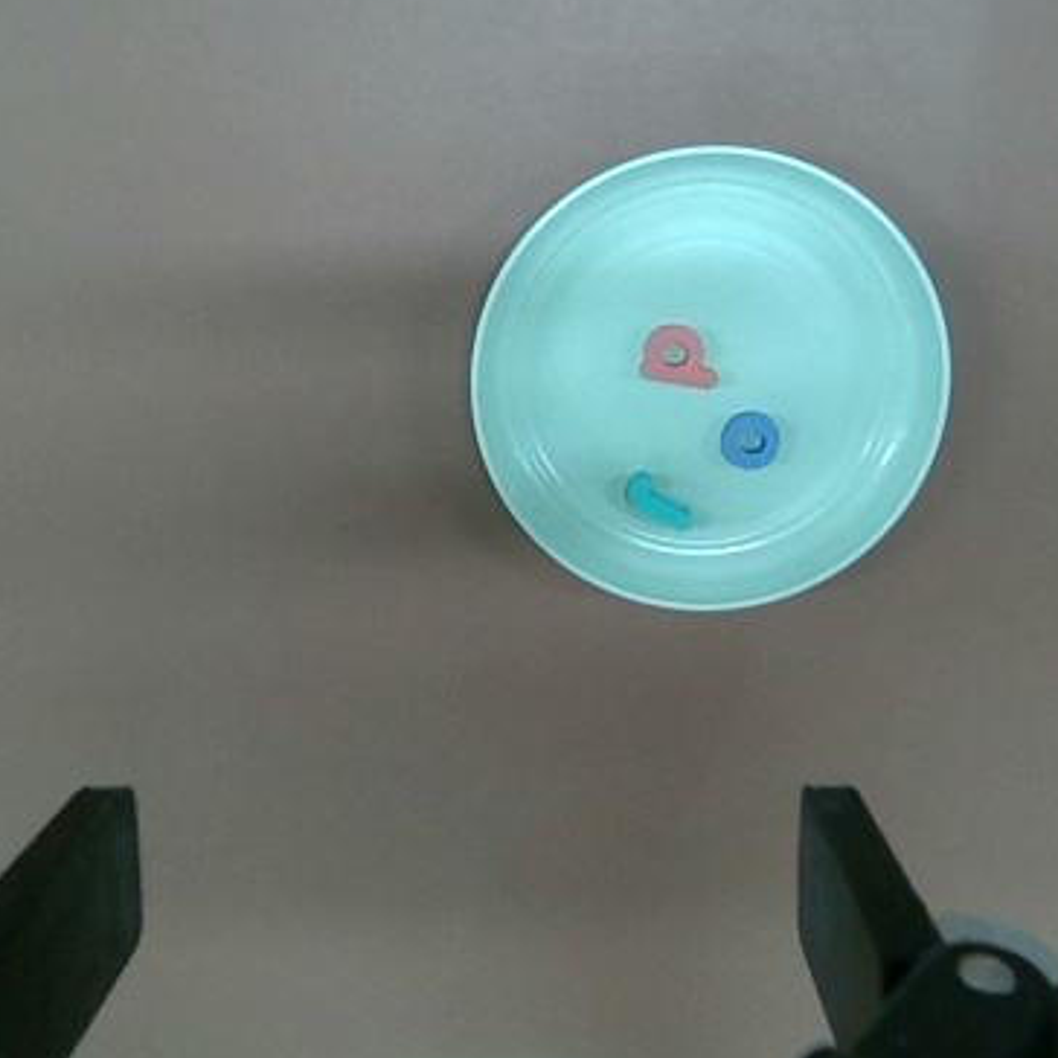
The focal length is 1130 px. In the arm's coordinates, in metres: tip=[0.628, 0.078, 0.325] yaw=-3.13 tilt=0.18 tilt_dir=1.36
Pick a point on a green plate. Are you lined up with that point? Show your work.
Green plate: pixel (565, 286)
Spot straight below the gripper: (551, 327)
Gap right in the picture: about 0.006 m
Gap up in the picture: about 0.018 m
Picture right, in the arm's axes = (cos(yaw), sin(yaw)) = (cos(-3.13), sin(-3.13)) = (-1.000, -0.012)
Picture up, in the arm's axes = (-sin(yaw), cos(yaw)) = (0.012, -1.000)
Move = gap right * picture right + gap up * picture up = 0.006 * (-1.000, -0.012) + 0.018 * (0.012, -1.000) = (-0.006, -0.018) m
Goal = tip + move = (0.628, 0.078) + (-0.006, -0.018) = (0.622, 0.060) m
Length of the move = sqrt((-0.006)^2 + (-0.018)^2) = 0.019 m
Lined up (within 0.02 m)? 0.019 < 0.02, so yes
